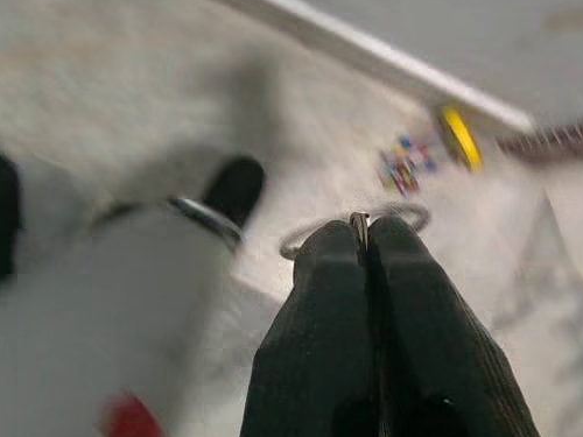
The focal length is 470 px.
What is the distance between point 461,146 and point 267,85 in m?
0.27

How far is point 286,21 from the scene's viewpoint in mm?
593

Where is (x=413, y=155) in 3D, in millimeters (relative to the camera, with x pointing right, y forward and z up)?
(168, 646, 87)

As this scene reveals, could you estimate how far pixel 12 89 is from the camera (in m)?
0.64

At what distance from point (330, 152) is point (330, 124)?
0.04 metres

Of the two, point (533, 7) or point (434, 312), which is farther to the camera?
point (533, 7)

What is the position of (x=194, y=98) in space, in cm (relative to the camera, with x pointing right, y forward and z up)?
(-13.2, 64.2, 16.2)

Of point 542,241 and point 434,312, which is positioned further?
point 542,241

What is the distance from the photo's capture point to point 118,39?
2.081 feet

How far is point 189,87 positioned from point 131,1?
0.441 ft

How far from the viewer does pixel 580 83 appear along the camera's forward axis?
0.43 meters

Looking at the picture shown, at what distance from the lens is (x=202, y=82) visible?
0.64 metres

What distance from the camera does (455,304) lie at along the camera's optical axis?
0.221 ft

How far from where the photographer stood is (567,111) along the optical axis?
497 mm

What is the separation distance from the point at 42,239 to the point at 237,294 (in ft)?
0.88

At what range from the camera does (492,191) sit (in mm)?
662

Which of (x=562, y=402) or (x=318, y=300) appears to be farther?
(x=562, y=402)

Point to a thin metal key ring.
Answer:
(402,213)
